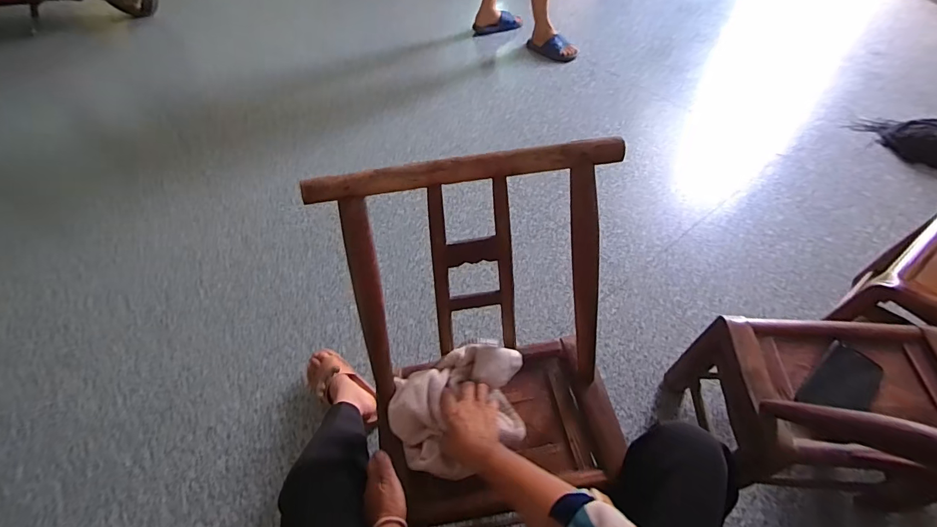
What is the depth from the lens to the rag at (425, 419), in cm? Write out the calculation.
Edges: (457, 347), (457, 480)
Actual span across the view ≈ 20.8 cm
Span in pixels = 480 − 347 = 133 px
Focal length ≈ 430 px
Distance from the camera = focal length × actual span ÷ span in pixels = 430 × 20.8 ÷ 133 = 67.2 cm
